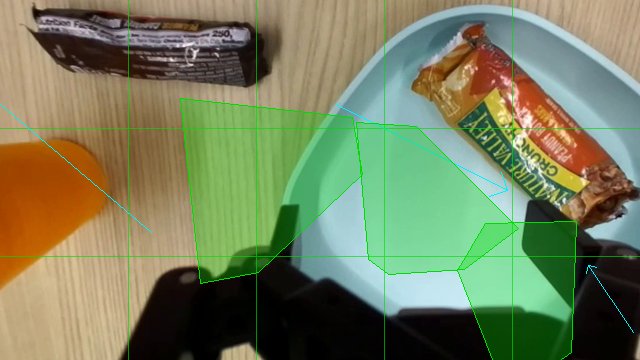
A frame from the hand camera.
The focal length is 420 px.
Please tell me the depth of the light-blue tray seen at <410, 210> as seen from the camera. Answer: around 24.7 centimeters
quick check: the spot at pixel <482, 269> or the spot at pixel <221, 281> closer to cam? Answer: the spot at pixel <221, 281>
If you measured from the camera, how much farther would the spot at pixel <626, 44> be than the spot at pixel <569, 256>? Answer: around 7.9 centimeters
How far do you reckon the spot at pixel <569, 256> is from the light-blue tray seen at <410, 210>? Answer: around 12.2 centimeters
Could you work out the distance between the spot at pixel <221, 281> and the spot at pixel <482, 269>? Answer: around 18.5 centimeters
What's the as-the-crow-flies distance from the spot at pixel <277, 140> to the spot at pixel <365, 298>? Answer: around 11.4 centimeters
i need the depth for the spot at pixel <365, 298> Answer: around 26.4 centimeters
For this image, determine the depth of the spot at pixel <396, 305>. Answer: around 26.4 centimeters
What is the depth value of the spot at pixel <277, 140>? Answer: around 24.6 centimeters
